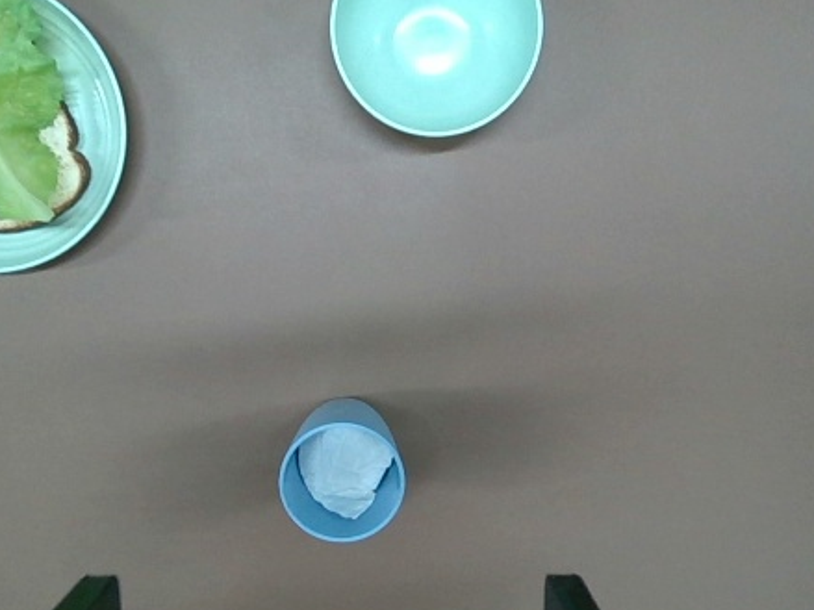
the blue cup at [343, 412] width - 8 cm.
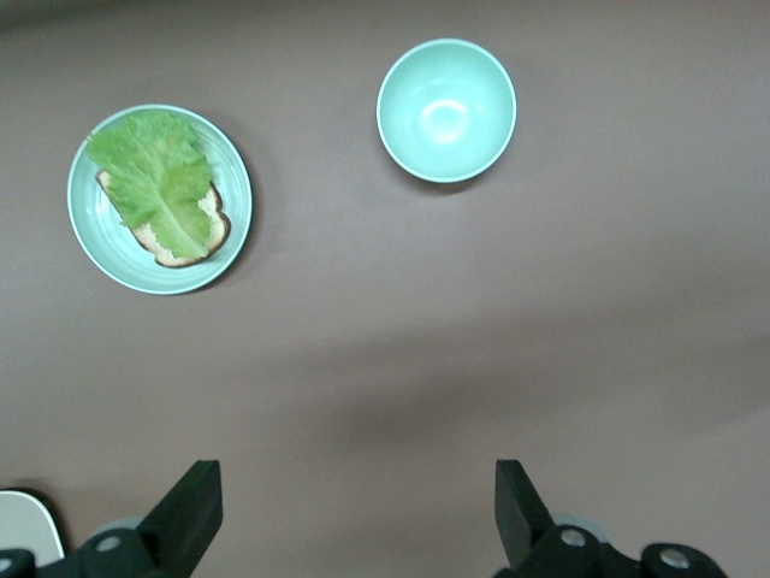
the mint-green bowl at [448, 96] width - 13 cm.
